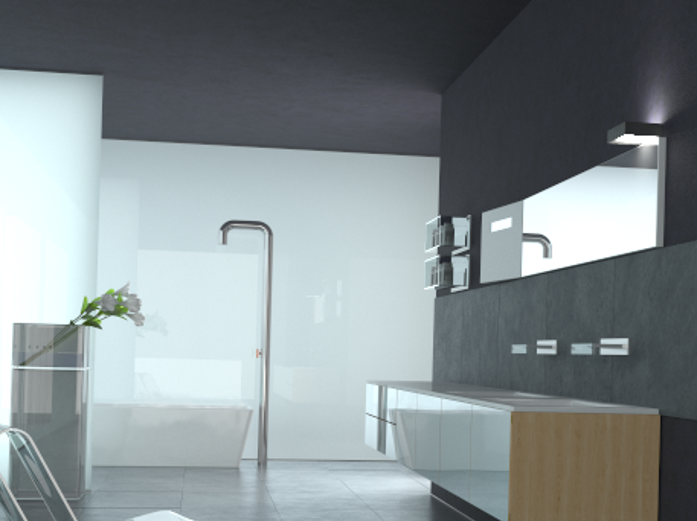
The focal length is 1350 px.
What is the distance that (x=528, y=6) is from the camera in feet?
31.2

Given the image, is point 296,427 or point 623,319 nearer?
point 623,319

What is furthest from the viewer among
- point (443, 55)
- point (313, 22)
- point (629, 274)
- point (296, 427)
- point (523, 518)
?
point (296, 427)

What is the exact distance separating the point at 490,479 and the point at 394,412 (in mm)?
3420

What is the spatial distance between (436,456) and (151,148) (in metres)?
9.09

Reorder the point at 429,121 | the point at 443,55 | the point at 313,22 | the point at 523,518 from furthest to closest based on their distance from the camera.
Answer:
the point at 429,121 → the point at 443,55 → the point at 313,22 → the point at 523,518

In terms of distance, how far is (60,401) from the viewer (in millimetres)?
11579

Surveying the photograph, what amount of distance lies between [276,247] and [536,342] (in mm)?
8032

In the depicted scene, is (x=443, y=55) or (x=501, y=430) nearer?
(x=501, y=430)

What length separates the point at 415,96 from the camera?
13.1 metres

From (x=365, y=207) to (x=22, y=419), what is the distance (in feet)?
20.4

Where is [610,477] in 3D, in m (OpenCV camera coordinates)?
(1.24, 1.03, 6.29)

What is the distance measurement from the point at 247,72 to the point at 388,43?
181 centimetres

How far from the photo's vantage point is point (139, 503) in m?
11.4

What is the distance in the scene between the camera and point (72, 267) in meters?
12.5

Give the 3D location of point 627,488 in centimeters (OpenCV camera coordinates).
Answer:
(133, 108, 630)

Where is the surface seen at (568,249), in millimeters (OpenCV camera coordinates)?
(1313, -69, 8034)

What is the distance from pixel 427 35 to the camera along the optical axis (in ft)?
34.7

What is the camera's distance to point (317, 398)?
16441mm

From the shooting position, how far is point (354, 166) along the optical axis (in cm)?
1668

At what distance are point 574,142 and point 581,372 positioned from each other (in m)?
1.43

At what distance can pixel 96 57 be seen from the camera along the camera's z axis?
468 inches
